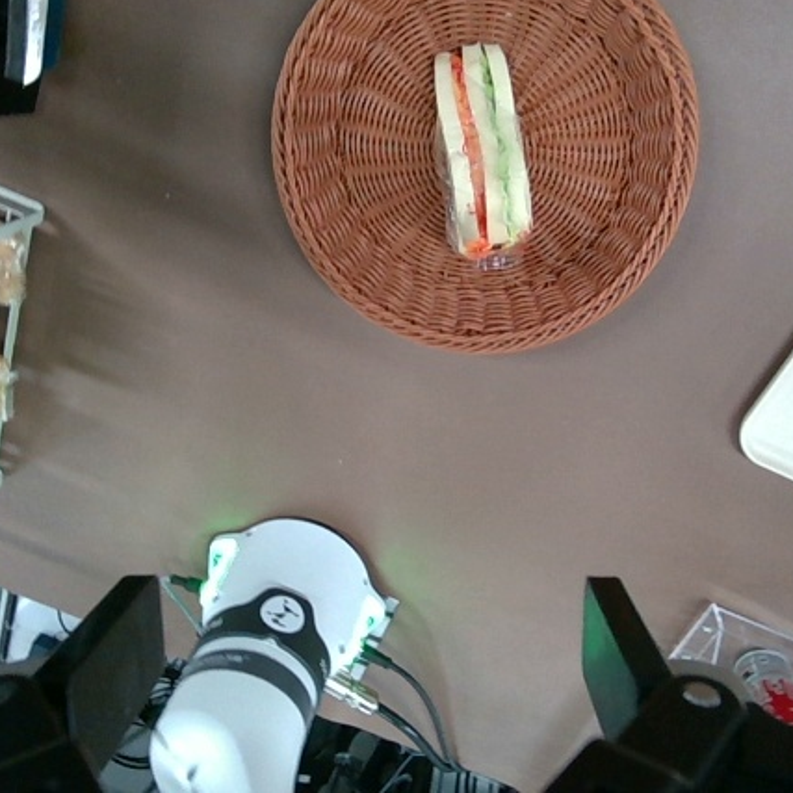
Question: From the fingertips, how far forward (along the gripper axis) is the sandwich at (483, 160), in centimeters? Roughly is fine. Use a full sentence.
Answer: The sandwich at (483, 160) lies ahead of the gripper tips, along the gripper axis, by 32 centimeters.

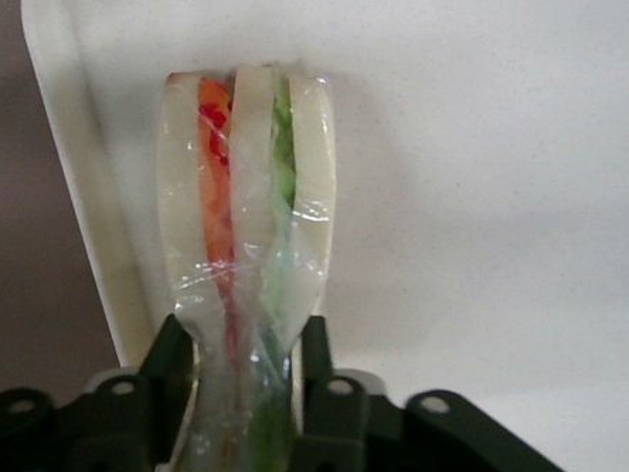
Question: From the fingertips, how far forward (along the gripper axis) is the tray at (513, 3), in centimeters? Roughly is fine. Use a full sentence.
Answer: The tray at (513, 3) lies ahead of the gripper tips, along the gripper axis, by 2 centimeters.

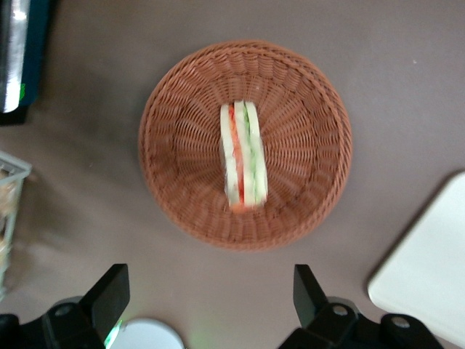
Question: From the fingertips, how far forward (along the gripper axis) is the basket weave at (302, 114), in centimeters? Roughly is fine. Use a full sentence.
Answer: The basket weave at (302, 114) lies ahead of the gripper tips, along the gripper axis, by 26 centimeters.

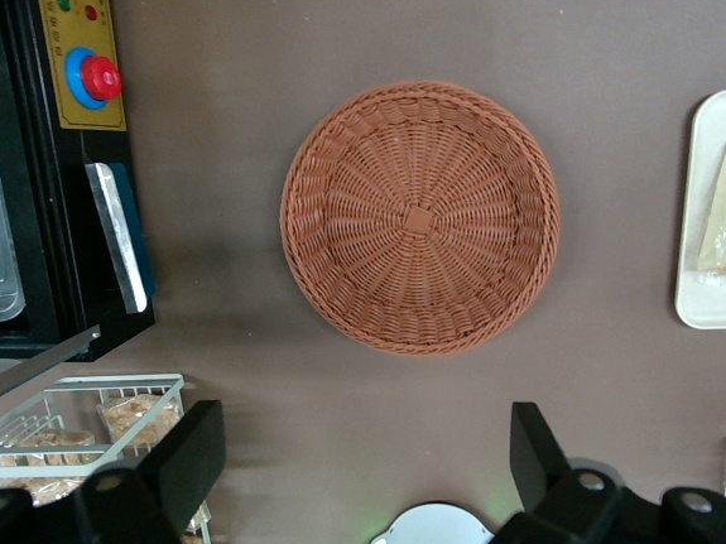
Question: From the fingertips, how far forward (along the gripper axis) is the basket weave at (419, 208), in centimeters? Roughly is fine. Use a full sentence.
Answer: The basket weave at (419, 208) lies ahead of the gripper tips, along the gripper axis, by 40 centimeters.

